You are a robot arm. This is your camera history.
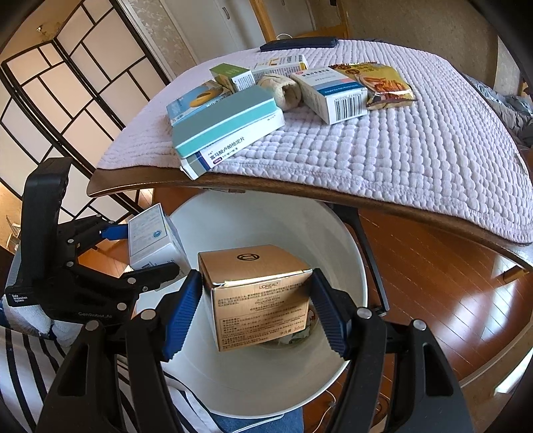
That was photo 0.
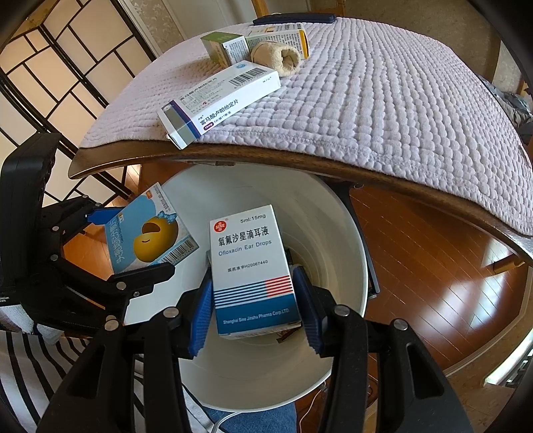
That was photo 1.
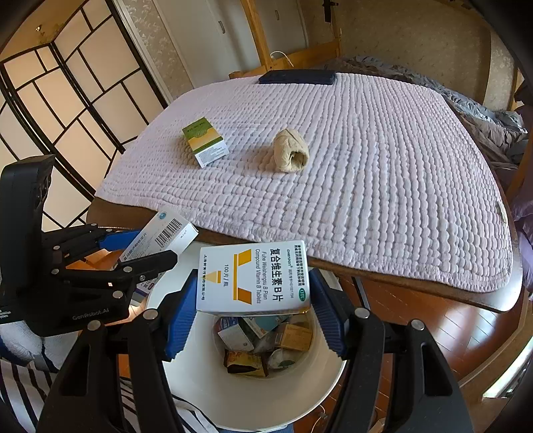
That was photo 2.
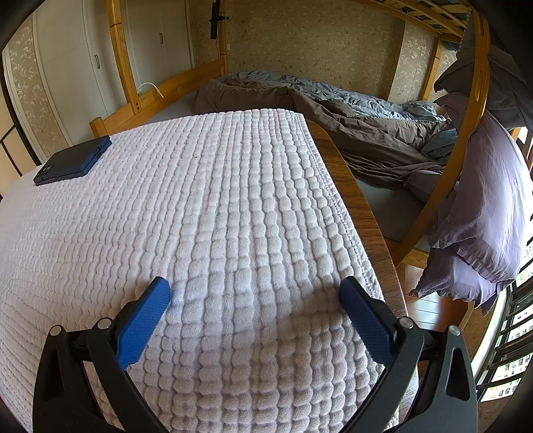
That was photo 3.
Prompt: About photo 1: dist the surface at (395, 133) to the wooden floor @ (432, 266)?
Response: 1.151 metres

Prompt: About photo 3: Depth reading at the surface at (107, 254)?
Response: 0.123 metres

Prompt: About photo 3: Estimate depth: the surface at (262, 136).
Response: 0.202 metres

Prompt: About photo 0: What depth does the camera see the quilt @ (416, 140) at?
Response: 0.125 metres

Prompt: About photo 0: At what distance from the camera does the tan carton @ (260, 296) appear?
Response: 0.102 metres

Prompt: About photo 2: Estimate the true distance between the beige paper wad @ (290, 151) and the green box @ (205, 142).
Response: 0.117 metres

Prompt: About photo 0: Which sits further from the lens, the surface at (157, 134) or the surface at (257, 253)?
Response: The surface at (157, 134)

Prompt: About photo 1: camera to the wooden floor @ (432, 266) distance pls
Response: 0.809 metres

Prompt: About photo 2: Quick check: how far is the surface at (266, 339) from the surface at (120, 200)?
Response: 0.399 metres

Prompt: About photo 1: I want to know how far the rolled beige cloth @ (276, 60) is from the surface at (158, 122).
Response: 0.129 metres

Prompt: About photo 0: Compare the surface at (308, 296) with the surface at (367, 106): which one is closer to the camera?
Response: The surface at (308, 296)

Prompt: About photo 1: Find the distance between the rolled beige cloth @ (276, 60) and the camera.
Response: 0.132 metres

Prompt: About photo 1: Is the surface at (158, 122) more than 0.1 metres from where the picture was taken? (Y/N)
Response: Y

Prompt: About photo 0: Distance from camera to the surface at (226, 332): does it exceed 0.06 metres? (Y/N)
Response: Y

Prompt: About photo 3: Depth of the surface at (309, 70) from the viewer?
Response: 1.598 metres

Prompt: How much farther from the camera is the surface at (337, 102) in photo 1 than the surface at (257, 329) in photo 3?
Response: 0.025 metres

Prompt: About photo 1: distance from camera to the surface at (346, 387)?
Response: 0.041 metres

